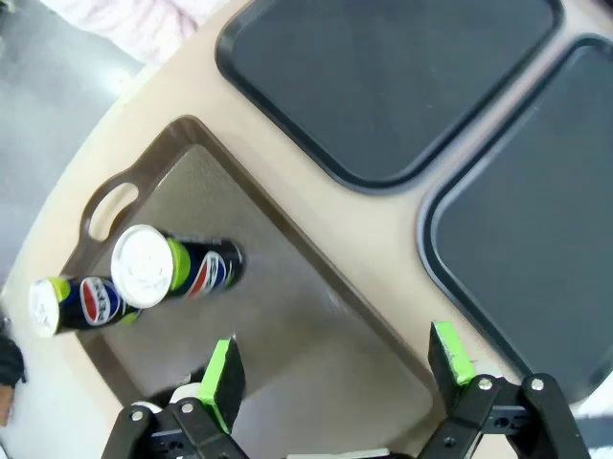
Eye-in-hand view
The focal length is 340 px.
Prompt: How far away from the viewer does pixel (374, 166) sit, in mm?
Response: 288

Prompt: Estimate the real-world distance between pixel (438, 116) and pixel (370, 209). Answer in mm.
Response: 105

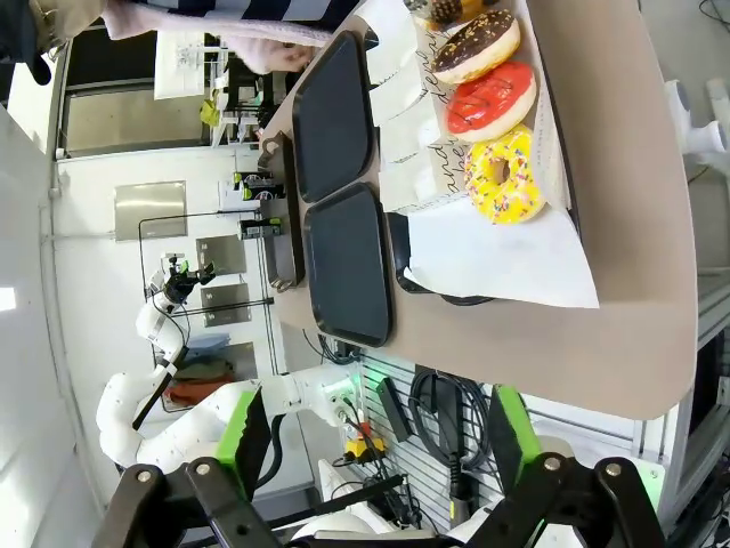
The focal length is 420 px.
Prompt: How far away from the viewer does pixel (528, 484) sit, in mm?
Response: 81

Prompt: Estimate the real-world distance between pixel (407, 260) and pixel (528, 484). Answer in mm.
Response: 454

